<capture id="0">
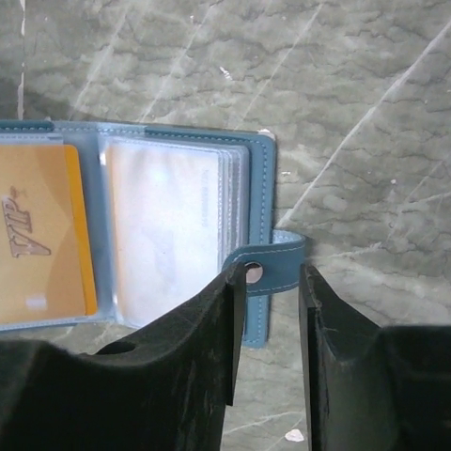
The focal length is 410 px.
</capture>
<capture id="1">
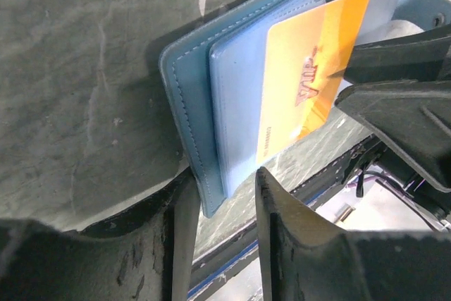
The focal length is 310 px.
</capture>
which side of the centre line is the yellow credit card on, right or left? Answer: right
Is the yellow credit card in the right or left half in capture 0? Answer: left
